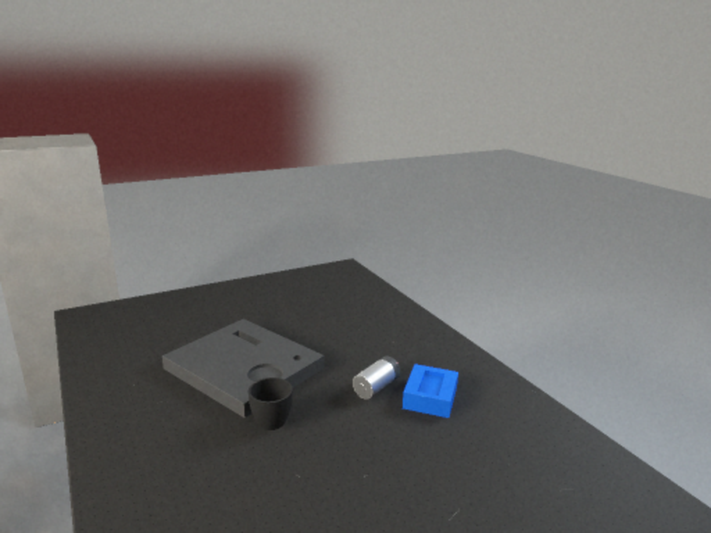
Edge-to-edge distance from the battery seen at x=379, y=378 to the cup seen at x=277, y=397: 9 centimetres
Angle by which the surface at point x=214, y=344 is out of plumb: 90°
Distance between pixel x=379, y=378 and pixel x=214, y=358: 23 centimetres
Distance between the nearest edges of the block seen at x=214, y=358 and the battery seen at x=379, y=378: 7 centimetres
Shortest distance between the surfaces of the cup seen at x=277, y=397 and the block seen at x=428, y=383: 14 centimetres
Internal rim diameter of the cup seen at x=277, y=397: 5 centimetres
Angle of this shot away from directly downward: 68°
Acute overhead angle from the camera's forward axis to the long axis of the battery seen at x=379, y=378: 38°
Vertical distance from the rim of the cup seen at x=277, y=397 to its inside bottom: 4 centimetres
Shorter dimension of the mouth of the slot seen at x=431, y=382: 3 centimetres
